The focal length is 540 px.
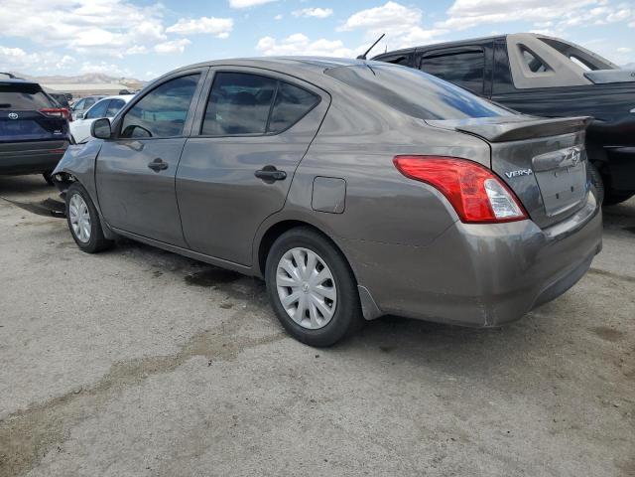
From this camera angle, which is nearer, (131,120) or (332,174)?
(332,174)

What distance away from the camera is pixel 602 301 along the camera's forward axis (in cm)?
359

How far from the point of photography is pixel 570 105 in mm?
5145

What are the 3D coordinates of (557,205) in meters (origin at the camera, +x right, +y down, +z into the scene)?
(1.18, -0.16, 2.65)

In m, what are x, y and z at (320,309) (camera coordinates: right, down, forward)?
(0.02, 0.39, 2.96)

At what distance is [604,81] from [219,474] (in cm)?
477

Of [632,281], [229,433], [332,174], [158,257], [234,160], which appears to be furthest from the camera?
[158,257]

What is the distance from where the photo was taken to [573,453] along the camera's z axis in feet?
7.04

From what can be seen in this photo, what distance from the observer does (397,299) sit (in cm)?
262

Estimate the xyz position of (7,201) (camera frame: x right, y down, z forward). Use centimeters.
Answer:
(-437, -52, 761)

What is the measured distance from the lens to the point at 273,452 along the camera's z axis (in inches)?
86.4

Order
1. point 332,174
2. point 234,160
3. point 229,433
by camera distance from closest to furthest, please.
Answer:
point 229,433 → point 332,174 → point 234,160

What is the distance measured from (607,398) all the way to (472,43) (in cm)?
452

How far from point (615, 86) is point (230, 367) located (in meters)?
4.27

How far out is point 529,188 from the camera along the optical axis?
8.13 ft

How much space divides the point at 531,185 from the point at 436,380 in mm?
1058

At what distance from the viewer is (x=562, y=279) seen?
2646 mm

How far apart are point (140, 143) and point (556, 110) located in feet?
12.7

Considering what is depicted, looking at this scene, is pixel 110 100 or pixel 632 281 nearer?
pixel 632 281

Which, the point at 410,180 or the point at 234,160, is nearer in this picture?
the point at 410,180

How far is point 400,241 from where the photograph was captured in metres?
2.52

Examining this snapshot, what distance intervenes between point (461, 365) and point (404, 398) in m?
0.47

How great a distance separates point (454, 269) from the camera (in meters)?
2.39
